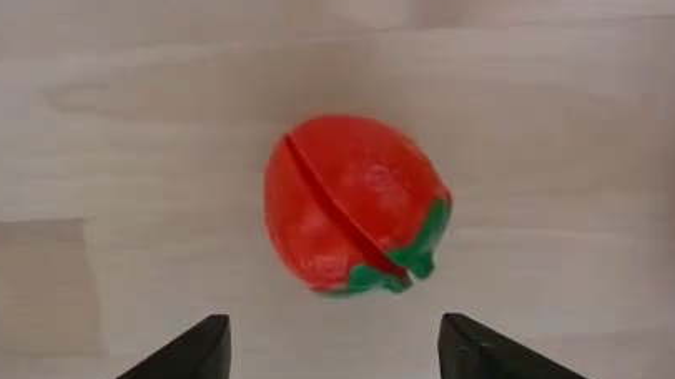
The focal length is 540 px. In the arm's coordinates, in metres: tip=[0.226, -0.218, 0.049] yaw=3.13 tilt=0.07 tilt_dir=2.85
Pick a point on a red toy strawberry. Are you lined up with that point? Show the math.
Red toy strawberry: pixel (353, 206)
Spot straight below the gripper: (314, 299)
Error right in the image: about 0.008 m
Error up in the image: about 0.022 m
Image right, in the arm's axes = (cos(yaw), sin(yaw)) = (cos(3.13), sin(3.13)) = (-1.000, 0.012)
Image up, in the arm's axes = (-sin(yaw), cos(yaw)) = (-0.012, -1.000)
Move = error right * image right + error up * image up = 0.008 * (-1.000, 0.012) + 0.022 * (-0.012, -1.000) = (-0.008, -0.022) m
Target = tip + move = (0.226, -0.218) + (-0.008, -0.022) = (0.218, -0.240) m
Length of the move = sqrt((-0.008)^2 + (-0.022)^2) = 0.023 m
Lined up (within 0.02 m)? 0.023 >= 0.02, so no
